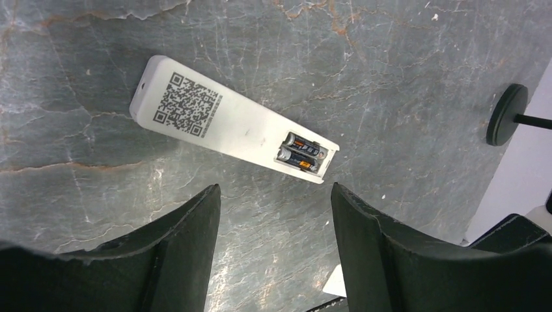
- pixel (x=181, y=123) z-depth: 5.6 inches.
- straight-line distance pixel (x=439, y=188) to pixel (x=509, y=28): 9.9 inches.
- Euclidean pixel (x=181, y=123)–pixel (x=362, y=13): 6.5 inches.
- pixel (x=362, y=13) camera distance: 8.5 inches.
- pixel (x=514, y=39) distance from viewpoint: 16.6 inches.
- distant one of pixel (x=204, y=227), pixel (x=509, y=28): Pixel (x=509, y=28).
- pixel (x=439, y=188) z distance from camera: 18.0 inches.
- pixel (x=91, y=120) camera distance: 5.3 inches.
